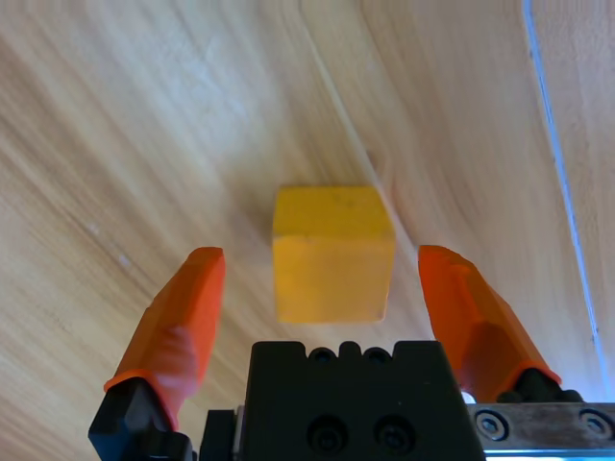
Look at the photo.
1. Does the yellow cube measure wider than 90 mm across? True or false?
false
